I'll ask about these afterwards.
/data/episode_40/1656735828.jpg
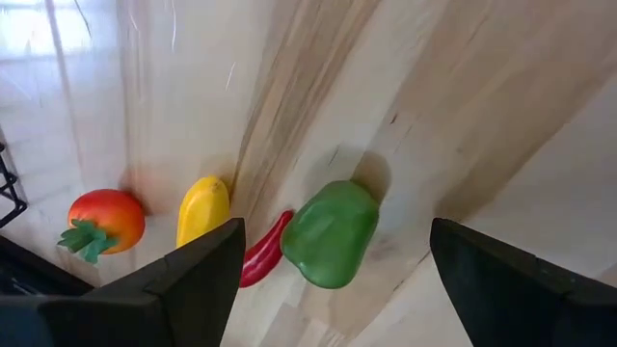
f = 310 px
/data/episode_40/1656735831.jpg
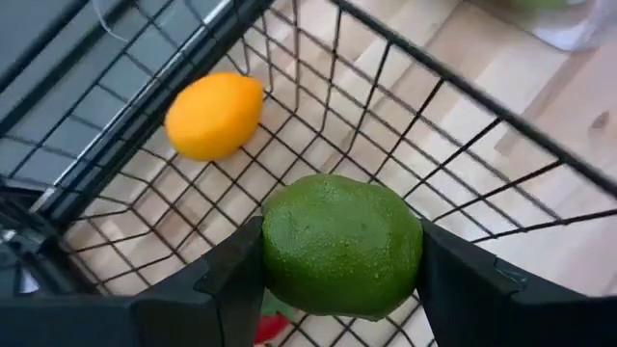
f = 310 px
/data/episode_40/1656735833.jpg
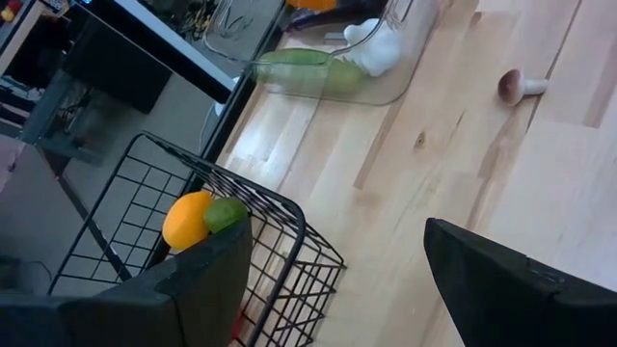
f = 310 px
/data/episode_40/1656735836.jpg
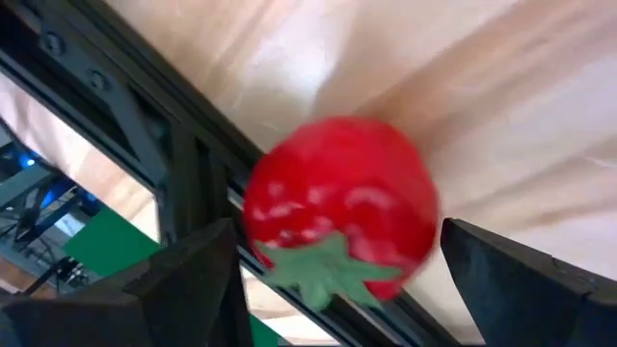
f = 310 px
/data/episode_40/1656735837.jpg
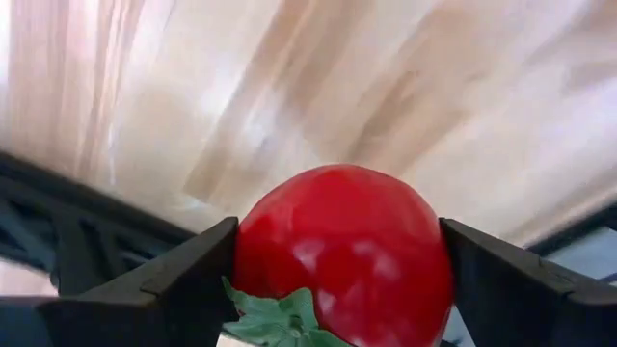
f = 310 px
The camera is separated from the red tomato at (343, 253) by 7.7 centimetres.
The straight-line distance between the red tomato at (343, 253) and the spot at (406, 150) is 9.3 centimetres.
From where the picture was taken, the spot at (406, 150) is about 15.5 centimetres away.
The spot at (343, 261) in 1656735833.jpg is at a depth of 30.7 centimetres.
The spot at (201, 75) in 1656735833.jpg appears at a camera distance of 168.5 centimetres.
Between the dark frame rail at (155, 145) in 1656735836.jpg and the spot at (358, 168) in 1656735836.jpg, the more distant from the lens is the dark frame rail at (155, 145) in 1656735836.jpg.
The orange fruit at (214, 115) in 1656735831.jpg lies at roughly 21.6 centimetres from the camera.
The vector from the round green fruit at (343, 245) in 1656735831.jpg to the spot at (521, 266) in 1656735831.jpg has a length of 21.0 centimetres.
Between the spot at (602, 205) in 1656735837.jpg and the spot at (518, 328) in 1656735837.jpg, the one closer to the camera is the spot at (518, 328) in 1656735837.jpg.
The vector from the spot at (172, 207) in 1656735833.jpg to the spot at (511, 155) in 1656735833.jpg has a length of 37.6 centimetres.
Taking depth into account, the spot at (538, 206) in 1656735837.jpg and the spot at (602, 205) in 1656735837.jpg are 3.2 centimetres apart.
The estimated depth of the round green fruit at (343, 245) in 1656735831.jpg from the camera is 8.3 centimetres.
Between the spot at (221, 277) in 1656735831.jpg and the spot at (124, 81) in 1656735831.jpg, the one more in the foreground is the spot at (221, 277) in 1656735831.jpg.
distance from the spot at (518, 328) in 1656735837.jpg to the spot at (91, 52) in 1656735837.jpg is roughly 17.7 centimetres
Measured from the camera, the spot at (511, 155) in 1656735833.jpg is 26.2 centimetres away.
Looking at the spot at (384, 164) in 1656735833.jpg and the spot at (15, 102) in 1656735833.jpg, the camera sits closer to the spot at (384, 164) in 1656735833.jpg.
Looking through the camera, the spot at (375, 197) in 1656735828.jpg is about 11.5 centimetres away.
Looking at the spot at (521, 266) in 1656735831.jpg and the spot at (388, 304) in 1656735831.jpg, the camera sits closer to the spot at (388, 304) in 1656735831.jpg.
